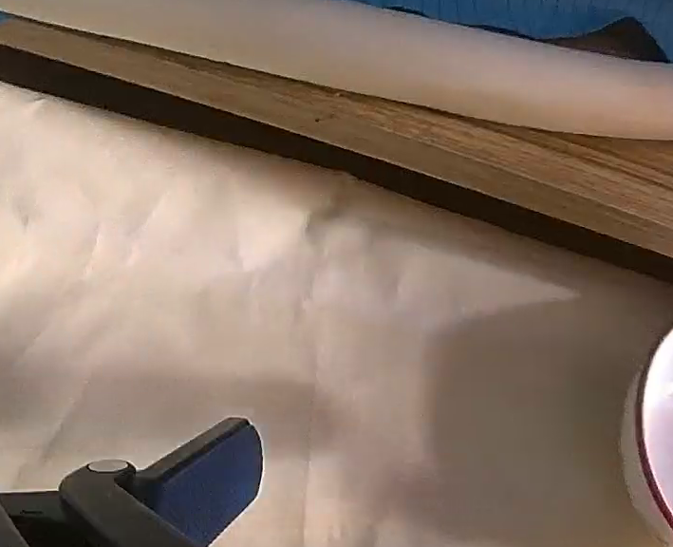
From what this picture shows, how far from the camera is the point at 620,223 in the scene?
168 millimetres

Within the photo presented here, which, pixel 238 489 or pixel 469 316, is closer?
pixel 238 489

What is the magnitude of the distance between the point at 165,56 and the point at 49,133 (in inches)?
2.24

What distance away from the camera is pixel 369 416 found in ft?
0.64

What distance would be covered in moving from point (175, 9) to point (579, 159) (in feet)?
0.34

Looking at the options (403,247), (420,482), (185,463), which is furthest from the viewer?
(403,247)

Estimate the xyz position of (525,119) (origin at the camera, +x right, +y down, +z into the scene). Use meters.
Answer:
(0.043, -0.036, 0.160)

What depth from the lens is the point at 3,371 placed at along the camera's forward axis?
189 millimetres

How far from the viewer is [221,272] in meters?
0.21

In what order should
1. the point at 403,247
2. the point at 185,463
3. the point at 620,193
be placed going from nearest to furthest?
1. the point at 185,463
2. the point at 620,193
3. the point at 403,247

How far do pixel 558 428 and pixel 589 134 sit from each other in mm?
87

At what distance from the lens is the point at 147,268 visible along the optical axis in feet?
0.68

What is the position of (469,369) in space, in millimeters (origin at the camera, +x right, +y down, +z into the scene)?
(38, 28, 204)

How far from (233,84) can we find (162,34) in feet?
0.07

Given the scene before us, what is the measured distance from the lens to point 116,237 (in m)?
0.21

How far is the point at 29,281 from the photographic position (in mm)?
203

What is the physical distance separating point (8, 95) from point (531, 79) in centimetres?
15.1

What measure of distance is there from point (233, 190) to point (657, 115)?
12.2cm

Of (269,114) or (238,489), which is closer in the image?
(238,489)

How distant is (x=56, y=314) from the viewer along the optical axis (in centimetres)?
20.0

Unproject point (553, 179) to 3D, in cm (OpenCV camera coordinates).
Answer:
(5.2, -2.3, 16.5)

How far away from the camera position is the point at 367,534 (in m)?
0.18

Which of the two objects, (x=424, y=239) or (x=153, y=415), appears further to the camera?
(x=424, y=239)
